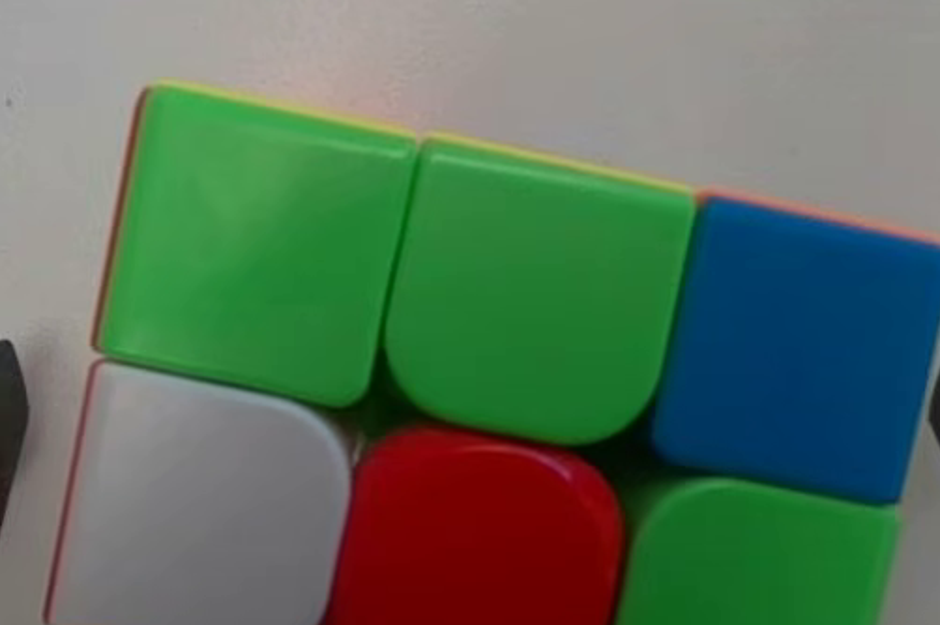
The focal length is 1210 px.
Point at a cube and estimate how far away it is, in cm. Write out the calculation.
Position in the image: (480, 536)
Opposite edges: (341, 546), (614, 603)
Apparent size = sqrt((614 - 341)^2 + (603 - 546)^2) = 279 px
Actual size ≈ 1.9 cm
Distance from the camera = focal length * actual size / apparent size = 1210 * 1.9 / 279 = 8.2 cm
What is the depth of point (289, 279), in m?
0.080
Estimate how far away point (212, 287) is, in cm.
8.0
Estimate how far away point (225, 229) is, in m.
0.079
